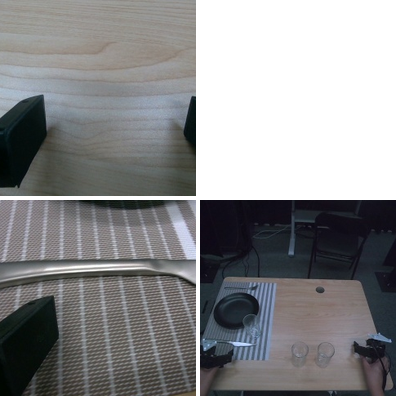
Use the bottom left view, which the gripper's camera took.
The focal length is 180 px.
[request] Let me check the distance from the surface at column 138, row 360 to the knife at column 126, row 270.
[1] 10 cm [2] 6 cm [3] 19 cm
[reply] 2
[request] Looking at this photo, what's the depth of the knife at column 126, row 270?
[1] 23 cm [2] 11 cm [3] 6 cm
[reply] 2
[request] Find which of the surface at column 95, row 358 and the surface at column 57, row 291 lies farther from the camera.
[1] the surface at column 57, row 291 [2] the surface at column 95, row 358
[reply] 1
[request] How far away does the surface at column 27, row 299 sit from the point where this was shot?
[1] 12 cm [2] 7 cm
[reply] 1
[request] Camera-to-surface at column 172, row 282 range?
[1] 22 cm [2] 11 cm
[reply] 2
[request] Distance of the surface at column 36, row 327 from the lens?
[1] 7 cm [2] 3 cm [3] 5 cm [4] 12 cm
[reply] 1
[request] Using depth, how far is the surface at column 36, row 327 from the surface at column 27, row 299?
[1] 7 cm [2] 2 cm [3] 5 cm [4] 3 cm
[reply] 3
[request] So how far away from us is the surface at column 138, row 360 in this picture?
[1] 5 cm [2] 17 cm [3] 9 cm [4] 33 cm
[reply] 3
